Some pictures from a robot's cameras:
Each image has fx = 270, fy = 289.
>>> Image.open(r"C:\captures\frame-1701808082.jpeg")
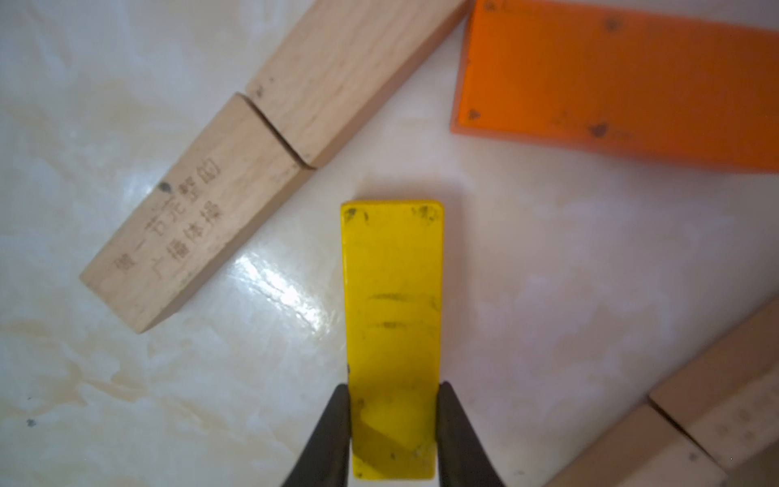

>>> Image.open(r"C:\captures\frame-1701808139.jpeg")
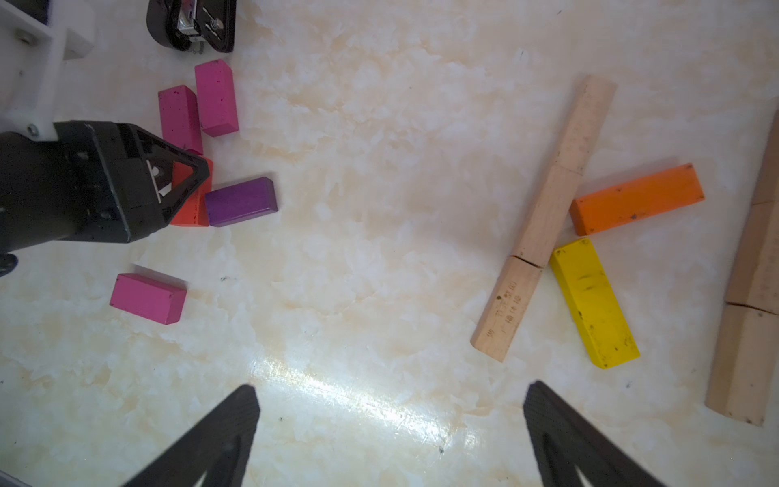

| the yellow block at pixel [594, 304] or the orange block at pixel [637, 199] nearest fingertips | the yellow block |
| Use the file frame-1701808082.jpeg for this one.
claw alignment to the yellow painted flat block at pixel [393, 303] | right: 0.1 cm; up: 3.7 cm |
